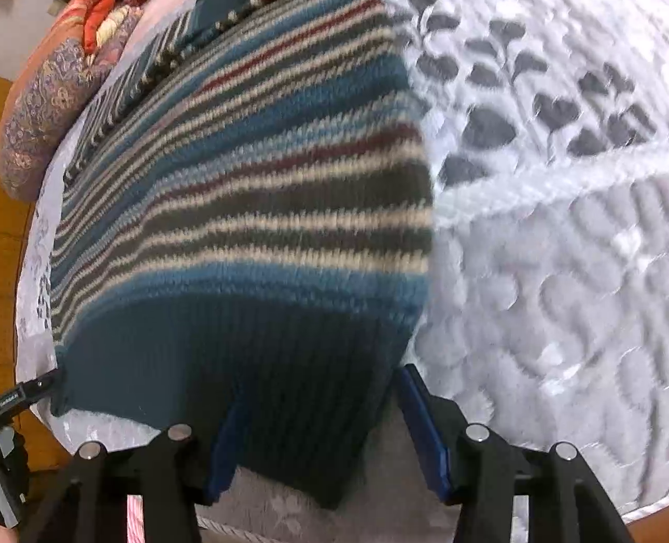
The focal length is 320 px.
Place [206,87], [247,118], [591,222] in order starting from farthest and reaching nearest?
[206,87]
[247,118]
[591,222]

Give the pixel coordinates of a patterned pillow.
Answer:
(51, 99)

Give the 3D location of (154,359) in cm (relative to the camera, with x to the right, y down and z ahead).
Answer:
(-12.4, 5.9, 18.7)

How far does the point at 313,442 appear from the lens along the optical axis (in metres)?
0.126

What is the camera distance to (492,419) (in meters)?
0.103

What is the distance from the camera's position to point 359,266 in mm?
135

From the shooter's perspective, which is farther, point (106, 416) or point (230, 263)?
point (106, 416)

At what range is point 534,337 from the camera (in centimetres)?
10.3

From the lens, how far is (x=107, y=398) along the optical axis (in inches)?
8.45

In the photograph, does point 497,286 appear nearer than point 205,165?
Yes

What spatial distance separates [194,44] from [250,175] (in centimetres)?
23.4

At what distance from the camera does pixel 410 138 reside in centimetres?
12.8

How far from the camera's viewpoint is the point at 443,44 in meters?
0.147

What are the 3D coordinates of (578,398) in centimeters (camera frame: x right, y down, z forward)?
(9.4, 4.6, 8.8)

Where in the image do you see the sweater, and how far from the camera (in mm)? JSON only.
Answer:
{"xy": [249, 187], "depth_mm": 175}

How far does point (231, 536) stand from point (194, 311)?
0.476ft

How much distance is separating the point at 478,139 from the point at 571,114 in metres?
0.054

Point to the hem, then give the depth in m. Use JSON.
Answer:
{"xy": [305, 411], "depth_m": 0.132}

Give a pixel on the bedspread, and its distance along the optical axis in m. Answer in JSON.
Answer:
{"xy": [586, 265], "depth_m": 0.096}

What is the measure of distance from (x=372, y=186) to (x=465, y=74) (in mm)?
89

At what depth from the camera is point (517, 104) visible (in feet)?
0.409
